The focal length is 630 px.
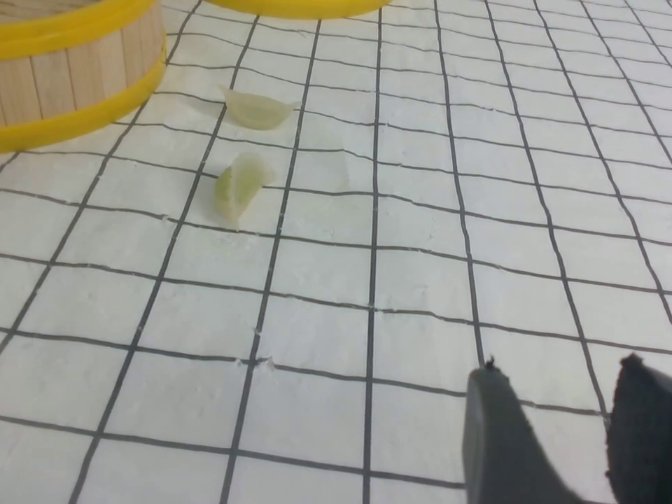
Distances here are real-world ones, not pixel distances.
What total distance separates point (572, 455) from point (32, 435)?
0.19 metres

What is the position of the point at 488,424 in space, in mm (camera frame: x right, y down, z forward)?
(22, 25, 93)

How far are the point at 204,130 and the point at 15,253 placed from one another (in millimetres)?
130

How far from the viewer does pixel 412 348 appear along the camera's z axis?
0.861 feet

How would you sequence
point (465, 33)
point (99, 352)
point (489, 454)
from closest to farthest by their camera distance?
point (489, 454) → point (99, 352) → point (465, 33)

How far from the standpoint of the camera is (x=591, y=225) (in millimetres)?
333

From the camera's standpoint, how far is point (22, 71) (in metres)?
0.31

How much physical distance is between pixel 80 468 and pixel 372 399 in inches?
4.17

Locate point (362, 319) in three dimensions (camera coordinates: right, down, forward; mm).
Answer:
(12, 29, 271)

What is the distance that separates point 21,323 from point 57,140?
130mm

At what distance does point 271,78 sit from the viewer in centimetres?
42.0

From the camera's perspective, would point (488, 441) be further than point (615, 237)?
No

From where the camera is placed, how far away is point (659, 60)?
488mm

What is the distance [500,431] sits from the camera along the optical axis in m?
0.09

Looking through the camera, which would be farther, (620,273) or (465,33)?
(465,33)

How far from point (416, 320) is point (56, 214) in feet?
0.58

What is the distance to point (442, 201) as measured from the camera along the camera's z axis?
0.34 m

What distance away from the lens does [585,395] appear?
0.829 ft

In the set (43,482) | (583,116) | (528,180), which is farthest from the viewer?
(583,116)

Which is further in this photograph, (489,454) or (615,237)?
(615,237)

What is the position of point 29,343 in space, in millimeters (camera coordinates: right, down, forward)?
(-120, 36, 246)

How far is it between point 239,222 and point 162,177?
5.4cm

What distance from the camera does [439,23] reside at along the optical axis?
0.51 meters
